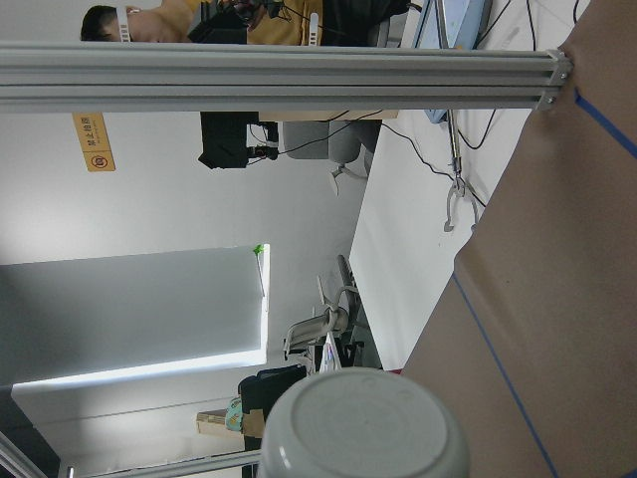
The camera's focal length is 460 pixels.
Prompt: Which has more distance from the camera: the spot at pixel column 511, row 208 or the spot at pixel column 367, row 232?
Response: the spot at pixel column 367, row 232

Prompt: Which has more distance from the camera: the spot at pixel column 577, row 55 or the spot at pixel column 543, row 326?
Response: the spot at pixel column 543, row 326

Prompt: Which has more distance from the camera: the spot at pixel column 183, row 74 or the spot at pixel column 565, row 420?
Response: the spot at pixel column 565, row 420

